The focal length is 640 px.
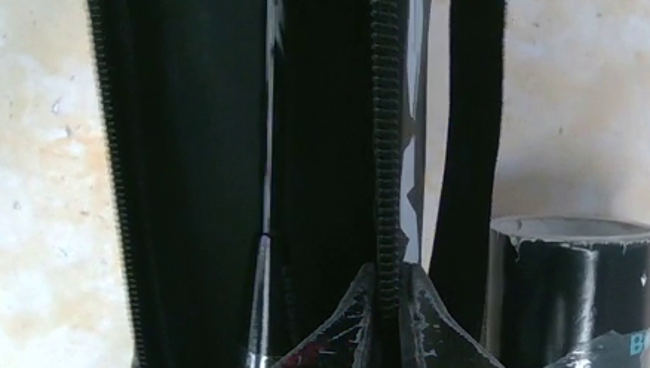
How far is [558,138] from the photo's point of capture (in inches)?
11.03

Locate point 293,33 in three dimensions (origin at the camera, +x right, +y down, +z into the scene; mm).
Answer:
(-8, -39, 170)

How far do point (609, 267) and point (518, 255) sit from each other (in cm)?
3.3

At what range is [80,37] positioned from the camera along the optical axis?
288mm

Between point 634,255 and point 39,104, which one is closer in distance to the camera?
point 634,255

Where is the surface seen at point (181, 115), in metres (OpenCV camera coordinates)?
(-0.037, -0.018, 0.174)

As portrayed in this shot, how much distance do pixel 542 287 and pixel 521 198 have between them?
0.209ft

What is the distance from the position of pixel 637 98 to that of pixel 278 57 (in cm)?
18.6

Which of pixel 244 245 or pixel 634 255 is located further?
pixel 634 255

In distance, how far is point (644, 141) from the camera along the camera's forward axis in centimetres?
27.8

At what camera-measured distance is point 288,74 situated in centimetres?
17.2

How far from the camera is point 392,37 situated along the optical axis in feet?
0.446

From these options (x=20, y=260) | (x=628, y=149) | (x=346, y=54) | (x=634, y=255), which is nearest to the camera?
(x=346, y=54)

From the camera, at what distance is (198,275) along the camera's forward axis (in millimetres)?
176

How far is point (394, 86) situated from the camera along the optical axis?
137mm

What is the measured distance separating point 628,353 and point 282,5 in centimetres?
17.4

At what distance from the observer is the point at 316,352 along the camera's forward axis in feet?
0.307

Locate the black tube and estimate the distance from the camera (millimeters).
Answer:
[570, 306], 225 millimeters
